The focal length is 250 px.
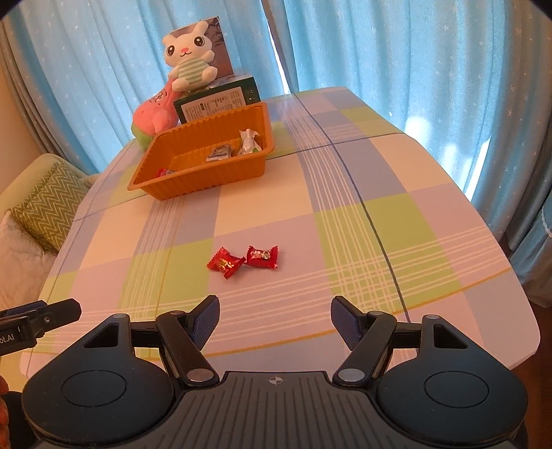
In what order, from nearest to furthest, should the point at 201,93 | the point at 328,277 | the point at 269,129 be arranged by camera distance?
the point at 328,277 < the point at 269,129 < the point at 201,93

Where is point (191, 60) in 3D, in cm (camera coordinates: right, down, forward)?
(-19.7, -42.2, 48.2)

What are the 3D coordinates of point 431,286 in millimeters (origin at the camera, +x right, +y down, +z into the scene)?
(171, 53, 243)

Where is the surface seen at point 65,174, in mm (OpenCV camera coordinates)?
(-1077, -330, 967)

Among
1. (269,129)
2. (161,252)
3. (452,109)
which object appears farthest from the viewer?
(452,109)

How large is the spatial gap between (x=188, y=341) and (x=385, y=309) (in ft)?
0.734

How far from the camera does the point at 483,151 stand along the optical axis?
0.764 m

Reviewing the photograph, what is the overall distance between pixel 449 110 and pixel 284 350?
3.141 ft

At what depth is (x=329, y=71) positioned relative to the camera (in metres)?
0.738

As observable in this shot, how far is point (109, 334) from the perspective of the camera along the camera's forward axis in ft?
0.237

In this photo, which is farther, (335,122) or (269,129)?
(335,122)

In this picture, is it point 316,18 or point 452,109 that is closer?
point 316,18

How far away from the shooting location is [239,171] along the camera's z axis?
1.370 feet

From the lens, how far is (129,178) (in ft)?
1.876

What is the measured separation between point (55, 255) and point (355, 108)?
4.565ft

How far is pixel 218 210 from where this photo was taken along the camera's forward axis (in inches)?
15.88

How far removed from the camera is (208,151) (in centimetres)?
54.0

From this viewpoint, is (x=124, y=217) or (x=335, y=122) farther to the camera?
(x=335, y=122)

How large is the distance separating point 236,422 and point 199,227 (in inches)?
14.41

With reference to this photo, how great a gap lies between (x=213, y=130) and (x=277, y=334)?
46.0cm

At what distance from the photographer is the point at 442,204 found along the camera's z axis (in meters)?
0.315

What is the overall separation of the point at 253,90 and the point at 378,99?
19.59 inches

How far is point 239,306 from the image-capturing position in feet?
0.925
